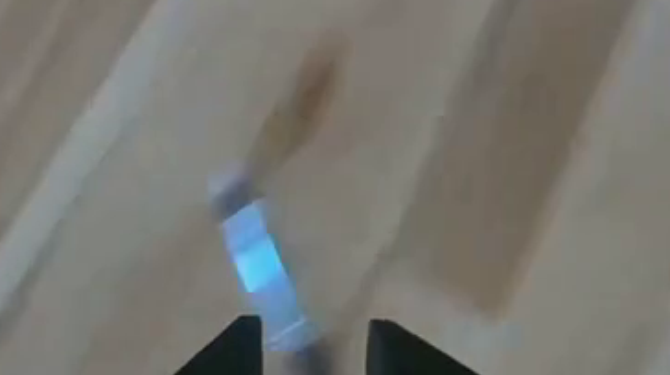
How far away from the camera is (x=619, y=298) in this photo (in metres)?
0.194

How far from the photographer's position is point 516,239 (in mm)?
189

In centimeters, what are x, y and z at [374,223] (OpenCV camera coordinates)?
(1.1, 1.1, 17.7)

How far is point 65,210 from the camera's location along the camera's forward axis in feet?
0.502

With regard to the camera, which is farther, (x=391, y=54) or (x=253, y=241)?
(x=391, y=54)

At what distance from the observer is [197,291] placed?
0.159 meters

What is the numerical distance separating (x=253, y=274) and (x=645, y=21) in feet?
0.522

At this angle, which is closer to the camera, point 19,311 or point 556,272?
point 19,311

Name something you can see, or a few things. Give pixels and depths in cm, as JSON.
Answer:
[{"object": "silvery ferrule", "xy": [253, 260], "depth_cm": 16.5}]

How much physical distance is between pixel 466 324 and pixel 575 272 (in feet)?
0.132

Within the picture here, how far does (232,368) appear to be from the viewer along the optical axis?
7.8cm

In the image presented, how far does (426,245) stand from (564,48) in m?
0.082

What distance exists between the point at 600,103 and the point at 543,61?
0.93 inches

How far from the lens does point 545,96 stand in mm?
202

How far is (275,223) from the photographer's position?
16.8cm

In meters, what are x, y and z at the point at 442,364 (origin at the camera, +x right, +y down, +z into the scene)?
(0.015, 0.025, 0.085)

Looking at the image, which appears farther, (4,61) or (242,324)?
(4,61)

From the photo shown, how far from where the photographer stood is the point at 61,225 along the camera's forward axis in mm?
152
